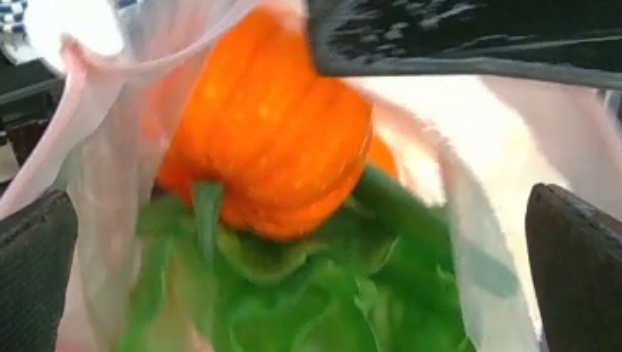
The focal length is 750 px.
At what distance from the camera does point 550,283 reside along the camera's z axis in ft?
0.447

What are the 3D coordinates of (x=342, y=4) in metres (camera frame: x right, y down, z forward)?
(0.005, -0.026, 0.114)

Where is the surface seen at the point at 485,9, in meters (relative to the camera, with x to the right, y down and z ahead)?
(0.026, -0.025, 0.111)

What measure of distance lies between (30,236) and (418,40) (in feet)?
0.228

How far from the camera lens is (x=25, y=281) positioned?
119 mm

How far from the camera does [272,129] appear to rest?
0.694 feet

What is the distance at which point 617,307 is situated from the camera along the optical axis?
0.108 meters

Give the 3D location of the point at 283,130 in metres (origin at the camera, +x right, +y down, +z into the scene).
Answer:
(-0.008, -0.013, 0.212)

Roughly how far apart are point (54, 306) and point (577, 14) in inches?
3.93

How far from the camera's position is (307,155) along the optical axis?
21.4 centimetres

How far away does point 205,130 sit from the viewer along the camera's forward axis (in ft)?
0.701

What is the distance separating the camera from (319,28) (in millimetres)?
118

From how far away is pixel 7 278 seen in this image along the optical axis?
4.45 inches

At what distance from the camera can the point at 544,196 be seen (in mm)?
141
